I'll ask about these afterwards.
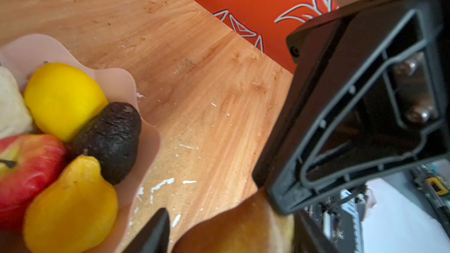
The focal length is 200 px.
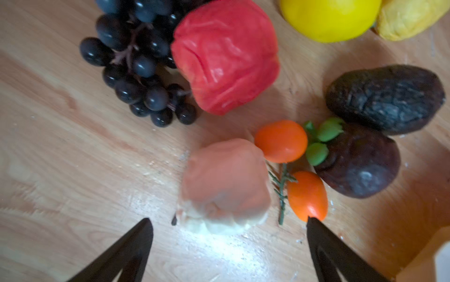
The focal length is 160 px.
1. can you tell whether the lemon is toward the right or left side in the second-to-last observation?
left
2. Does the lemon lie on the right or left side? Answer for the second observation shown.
right
